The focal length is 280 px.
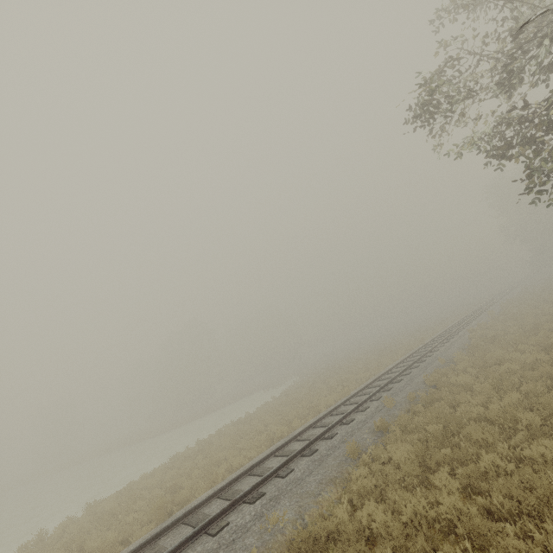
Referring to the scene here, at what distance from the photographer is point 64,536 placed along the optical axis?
1188 centimetres

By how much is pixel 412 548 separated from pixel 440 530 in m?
1.14

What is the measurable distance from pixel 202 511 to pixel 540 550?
8.06 m

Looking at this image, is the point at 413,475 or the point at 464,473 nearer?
the point at 464,473

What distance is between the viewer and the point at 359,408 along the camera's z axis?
1228cm

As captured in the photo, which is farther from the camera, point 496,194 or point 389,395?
point 496,194

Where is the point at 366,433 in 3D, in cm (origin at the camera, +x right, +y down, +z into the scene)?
(320, 556, 980)

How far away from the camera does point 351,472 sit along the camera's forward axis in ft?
26.0

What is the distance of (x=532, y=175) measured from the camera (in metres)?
7.18

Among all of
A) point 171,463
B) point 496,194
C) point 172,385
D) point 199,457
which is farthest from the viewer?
point 172,385

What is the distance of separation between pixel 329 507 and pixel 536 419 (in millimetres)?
5403

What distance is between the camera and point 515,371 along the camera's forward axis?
34.9ft

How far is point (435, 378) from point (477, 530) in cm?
993

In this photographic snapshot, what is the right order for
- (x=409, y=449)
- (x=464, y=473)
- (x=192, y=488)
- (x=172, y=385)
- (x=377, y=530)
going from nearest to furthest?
(x=377, y=530)
(x=464, y=473)
(x=409, y=449)
(x=192, y=488)
(x=172, y=385)

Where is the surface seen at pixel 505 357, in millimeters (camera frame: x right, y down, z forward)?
(10661, 3769, 12898)

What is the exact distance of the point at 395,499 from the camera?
20.0 feet

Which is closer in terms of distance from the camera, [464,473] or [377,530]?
[377,530]

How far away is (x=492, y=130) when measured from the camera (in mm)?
7953
